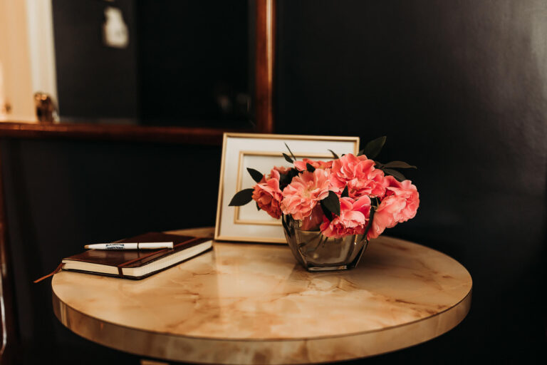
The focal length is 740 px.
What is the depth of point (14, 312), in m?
1.651
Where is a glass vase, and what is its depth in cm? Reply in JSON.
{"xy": [323, 247], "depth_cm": 108.0}
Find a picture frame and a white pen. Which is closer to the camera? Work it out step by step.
Picture frame: at (263, 162), depth ≈ 128.3 cm
White pen: at (129, 246), depth ≈ 113.9 cm
Comparison: 113.9 < 128.3
Closer to the camera: white pen
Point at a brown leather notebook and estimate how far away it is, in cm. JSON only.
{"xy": [138, 256], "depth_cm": 109.8}
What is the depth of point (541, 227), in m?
1.264
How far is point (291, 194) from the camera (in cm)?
103.8
